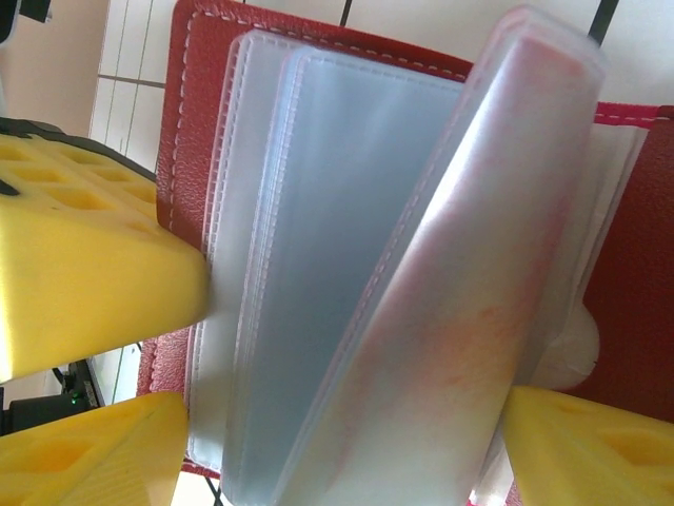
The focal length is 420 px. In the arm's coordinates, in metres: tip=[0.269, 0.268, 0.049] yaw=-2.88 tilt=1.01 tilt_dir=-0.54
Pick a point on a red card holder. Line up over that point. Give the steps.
Red card holder: at (206, 25)
Where the gripper would land: (345, 411)
Gap right in the picture ~ 0.007 m, after correcting for the viewing angle (in raw pixels, the point is left of the landing spot)
Gap up in the picture ~ 0.074 m
Picture right, in the arm's axes = (cos(yaw), sin(yaw)) = (cos(-2.88), sin(-2.88)) = (-0.966, -0.259)
Picture up, in the arm's axes = (-sin(yaw), cos(yaw)) = (0.259, -0.966)
Move = gap right * picture right + gap up * picture up = 0.007 * (-0.966, -0.259) + 0.074 * (0.259, -0.966) = (0.012, -0.073) m
Target = tip + move = (0.269, 0.268) + (0.012, -0.073) = (0.281, 0.195) m
Length of the move = sqrt(0.012**2 + (-0.073)**2) = 0.074 m
Lined up before moving (within 0.02 m)? 0.074 >= 0.02, so no
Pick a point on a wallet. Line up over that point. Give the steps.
Wallet: at (296, 257)
Where the gripper would land: (345, 411)
Gap right in the picture ~ 0.009 m, after correcting for the viewing angle (in raw pixels, the point is left of the landing spot)
Gap up in the picture ~ 0.032 m
Picture right, in the arm's axes = (cos(yaw), sin(yaw)) = (cos(-2.88), sin(-2.88)) = (-0.966, -0.259)
Picture up, in the arm's axes = (-sin(yaw), cos(yaw)) = (0.259, -0.966)
Move = gap right * picture right + gap up * picture up = 0.009 * (-0.966, -0.259) + 0.032 * (0.259, -0.966) = (0.000, -0.033) m
Target = tip + move = (0.269, 0.268) + (0.000, -0.033) = (0.269, 0.235) m
Length of the move = sqrt(0.000**2 + (-0.033)**2) = 0.033 m
Lined up before moving (within 0.02 m)? 0.033 >= 0.02, so no
